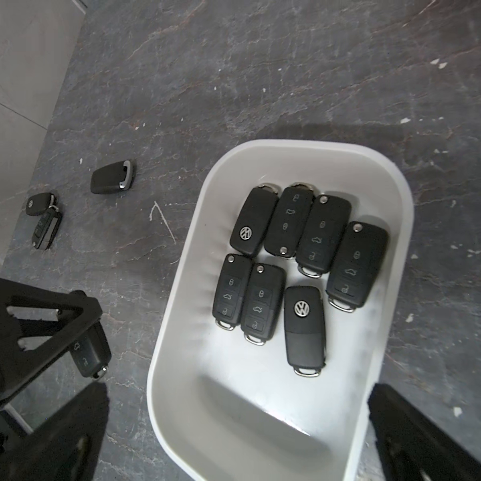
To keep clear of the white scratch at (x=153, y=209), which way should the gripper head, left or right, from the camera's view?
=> right
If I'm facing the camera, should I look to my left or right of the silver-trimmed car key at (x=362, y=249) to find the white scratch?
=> right
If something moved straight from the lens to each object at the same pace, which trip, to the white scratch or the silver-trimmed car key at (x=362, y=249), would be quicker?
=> the silver-trimmed car key
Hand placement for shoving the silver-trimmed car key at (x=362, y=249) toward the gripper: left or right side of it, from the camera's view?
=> right
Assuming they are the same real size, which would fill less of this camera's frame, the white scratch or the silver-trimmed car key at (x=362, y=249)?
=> the white scratch
